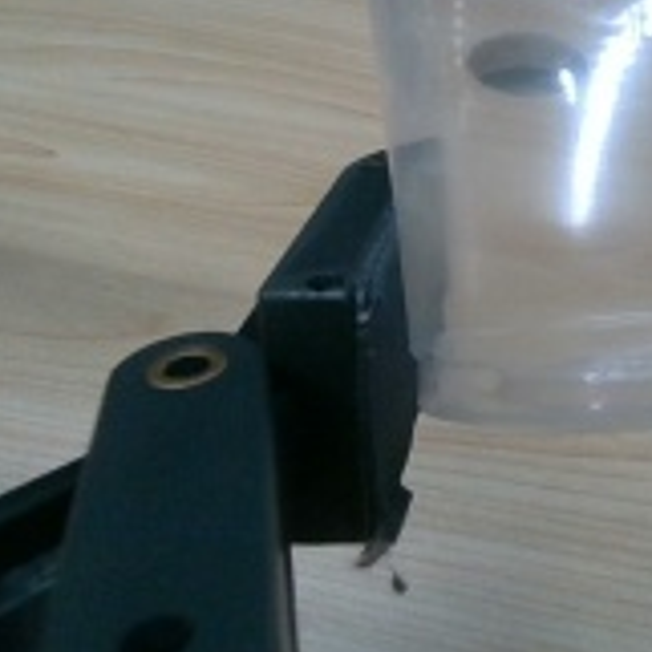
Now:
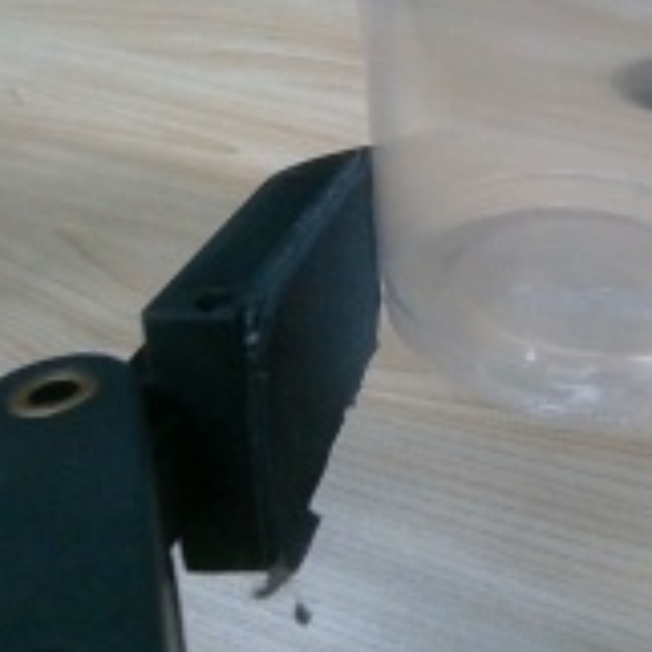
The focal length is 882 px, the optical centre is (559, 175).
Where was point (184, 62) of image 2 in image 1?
out of view
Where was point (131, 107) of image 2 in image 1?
out of view
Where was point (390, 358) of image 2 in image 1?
hidden
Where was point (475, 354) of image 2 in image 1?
moved
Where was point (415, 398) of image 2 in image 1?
hidden
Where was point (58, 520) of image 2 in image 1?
on the gripper
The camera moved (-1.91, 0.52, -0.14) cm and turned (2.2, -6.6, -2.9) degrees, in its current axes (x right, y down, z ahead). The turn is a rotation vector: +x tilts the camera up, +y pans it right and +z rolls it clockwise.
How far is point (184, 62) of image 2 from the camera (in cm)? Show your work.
Same point in image 1: out of view, so can't triangulate
Estimated depth ≈ 35.9 cm
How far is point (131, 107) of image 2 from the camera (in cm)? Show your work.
Same point in image 1: out of view, so can't triangulate
Estimated depth ≈ 33.1 cm
